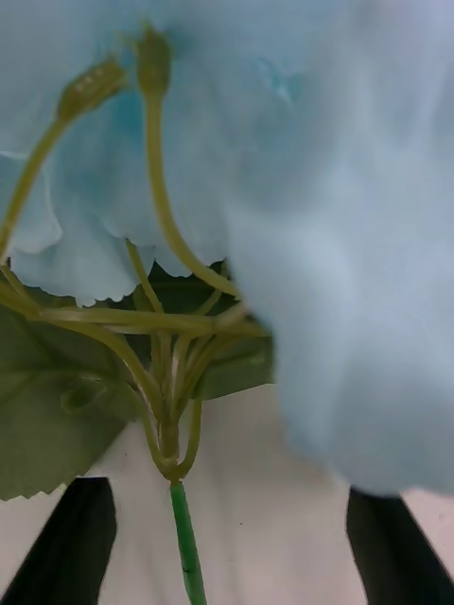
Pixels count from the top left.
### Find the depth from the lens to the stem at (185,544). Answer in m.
about 0.11 meters

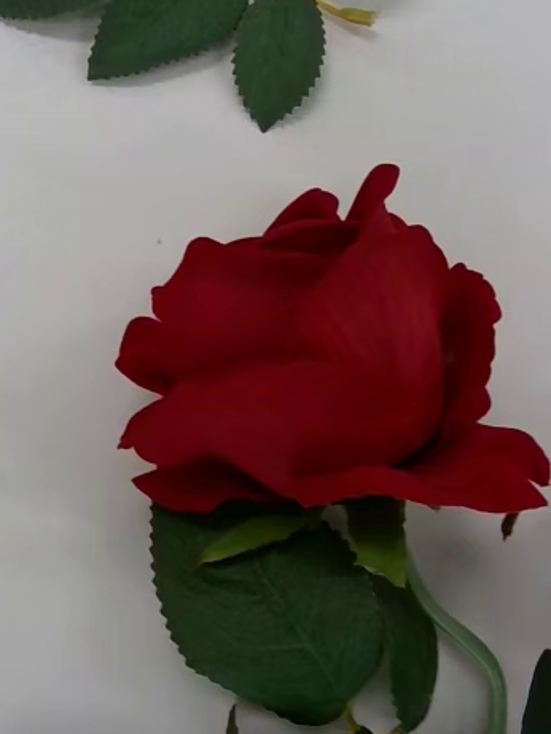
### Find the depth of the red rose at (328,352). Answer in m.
about 0.11 meters

